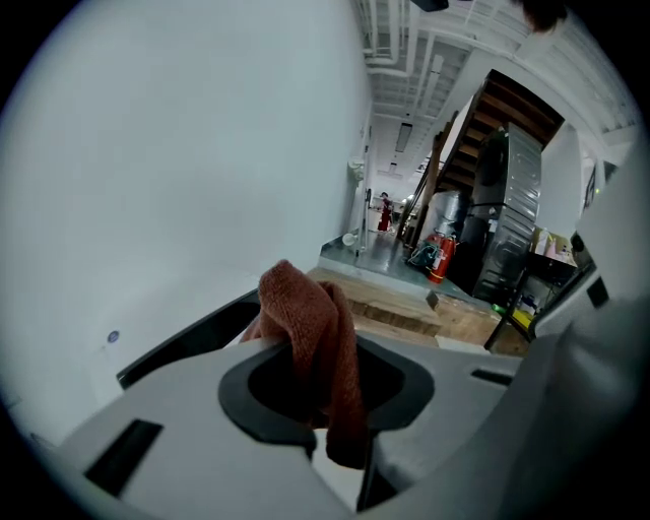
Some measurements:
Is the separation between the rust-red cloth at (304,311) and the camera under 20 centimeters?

Yes.

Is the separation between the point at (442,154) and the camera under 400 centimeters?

Yes.

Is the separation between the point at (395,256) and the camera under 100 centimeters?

No.

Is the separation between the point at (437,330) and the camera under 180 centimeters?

Yes.

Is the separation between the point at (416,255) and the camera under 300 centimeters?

Yes.

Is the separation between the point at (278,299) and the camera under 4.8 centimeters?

No.

